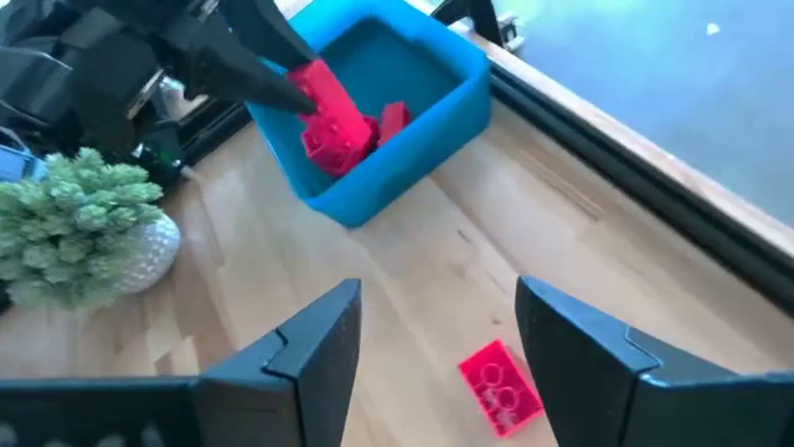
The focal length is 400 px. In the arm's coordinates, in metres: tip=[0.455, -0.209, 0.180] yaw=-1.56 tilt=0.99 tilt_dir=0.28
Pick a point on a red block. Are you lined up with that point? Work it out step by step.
Red block: pixel (509, 399)
Where the gripper would land if lowered straight down: (523, 395)
Gap right in the image ≈ -0.009 m
Gap up in the image ≈ -0.001 m
Image right, in the arm's axes = (cos(yaw), sin(yaw)) = (cos(-1.56), sin(-1.56)) = (0.011, -1.000)
Image up, in the arm's axes = (-sin(yaw), cos(yaw)) = (1.000, 0.011)
Move = gap right × image right + gap up × image up = -0.009 × (0.011, -1.000) + (-0.001) × (1.000, 0.011) = (-0.001, 0.009) m
Goal = tip + move = (0.455, -0.209) + (-0.001, 0.009) = (0.454, -0.200) m
Distance to move = √((-0.001)² + 0.009²) = 0.009 m
Lined up (within 0.02 m)? 0.009 < 0.02, so yes
